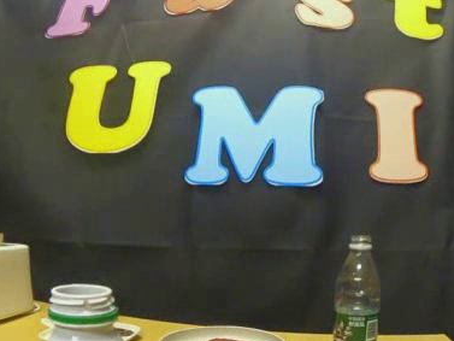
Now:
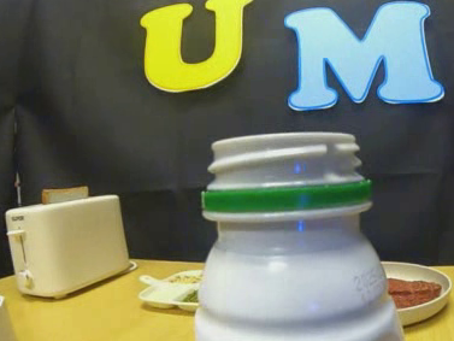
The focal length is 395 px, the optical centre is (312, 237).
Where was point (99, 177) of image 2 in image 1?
[13, 221]
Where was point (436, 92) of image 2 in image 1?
[316, 177]
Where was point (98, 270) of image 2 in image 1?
[7, 308]
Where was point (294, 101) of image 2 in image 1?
[190, 175]
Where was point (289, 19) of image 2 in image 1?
[197, 95]
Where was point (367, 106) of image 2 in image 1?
[253, 186]
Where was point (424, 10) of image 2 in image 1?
[319, 95]
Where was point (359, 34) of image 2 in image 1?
[256, 116]
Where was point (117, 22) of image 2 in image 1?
[51, 72]
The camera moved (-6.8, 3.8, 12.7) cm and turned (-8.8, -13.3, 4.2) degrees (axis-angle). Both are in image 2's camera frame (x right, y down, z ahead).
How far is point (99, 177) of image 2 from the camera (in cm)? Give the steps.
In image 1: (13, 221)
Lens distortion: too large to triangulate
Depth by eye ≈ 106.9 cm
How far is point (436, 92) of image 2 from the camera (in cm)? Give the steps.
In image 1: (316, 177)
Lens distortion: too large to triangulate
Depth by eye ≈ 83.0 cm
